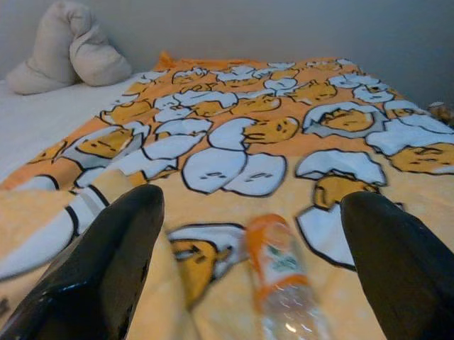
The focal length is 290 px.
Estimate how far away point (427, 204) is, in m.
0.374
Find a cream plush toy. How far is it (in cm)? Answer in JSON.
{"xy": [73, 49], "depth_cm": 104.5}
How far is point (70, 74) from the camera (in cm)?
110.5
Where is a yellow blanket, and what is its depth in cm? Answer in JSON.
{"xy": [242, 139], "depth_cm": 57.4}
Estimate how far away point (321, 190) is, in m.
0.416
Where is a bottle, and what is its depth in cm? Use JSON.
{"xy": [284, 299], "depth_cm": 27.3}
